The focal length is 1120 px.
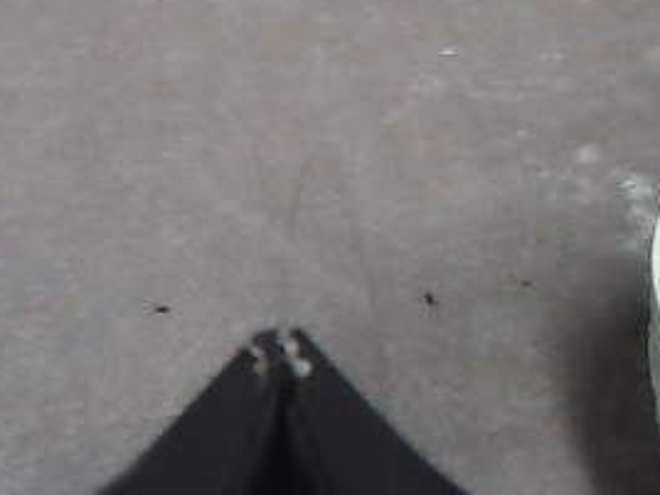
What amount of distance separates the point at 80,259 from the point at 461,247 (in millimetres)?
113

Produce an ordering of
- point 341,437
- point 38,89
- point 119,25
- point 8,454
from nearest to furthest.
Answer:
point 341,437 → point 8,454 → point 38,89 → point 119,25

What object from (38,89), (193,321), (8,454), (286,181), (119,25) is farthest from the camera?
(119,25)

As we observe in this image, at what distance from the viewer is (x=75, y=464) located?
10.69 inches

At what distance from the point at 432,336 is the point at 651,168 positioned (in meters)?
0.107

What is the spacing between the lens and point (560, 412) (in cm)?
28.6

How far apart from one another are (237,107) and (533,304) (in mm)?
133

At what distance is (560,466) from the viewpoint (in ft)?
0.897

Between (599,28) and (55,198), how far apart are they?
22.0cm

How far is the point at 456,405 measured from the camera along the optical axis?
11.33 inches

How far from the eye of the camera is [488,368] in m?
0.297

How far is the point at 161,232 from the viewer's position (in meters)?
0.337

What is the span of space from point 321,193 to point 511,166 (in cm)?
6.3

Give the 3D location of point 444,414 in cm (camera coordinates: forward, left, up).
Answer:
(28.5, -2.8, -4.1)

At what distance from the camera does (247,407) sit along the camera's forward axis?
0.360 ft

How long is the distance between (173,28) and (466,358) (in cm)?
20.0

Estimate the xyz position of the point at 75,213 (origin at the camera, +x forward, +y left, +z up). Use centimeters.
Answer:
(34.4, 7.9, 1.1)

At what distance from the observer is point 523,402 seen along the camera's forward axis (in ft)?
0.948

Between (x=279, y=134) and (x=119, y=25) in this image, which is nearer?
(x=279, y=134)

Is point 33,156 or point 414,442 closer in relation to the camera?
point 414,442

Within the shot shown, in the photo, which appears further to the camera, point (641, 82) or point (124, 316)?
point (641, 82)

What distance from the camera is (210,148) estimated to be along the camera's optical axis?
1.215 feet

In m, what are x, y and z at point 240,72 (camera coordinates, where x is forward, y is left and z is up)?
(0.408, 0.033, 0.065)
